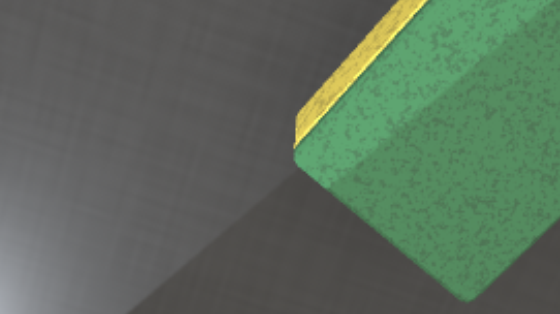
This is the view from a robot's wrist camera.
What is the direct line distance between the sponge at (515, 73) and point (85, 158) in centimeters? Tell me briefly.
They're about 11.2 cm apart.
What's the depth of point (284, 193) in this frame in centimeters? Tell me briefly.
That's 22.2 cm.
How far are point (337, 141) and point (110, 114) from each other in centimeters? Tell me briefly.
Just about 6.7 cm.
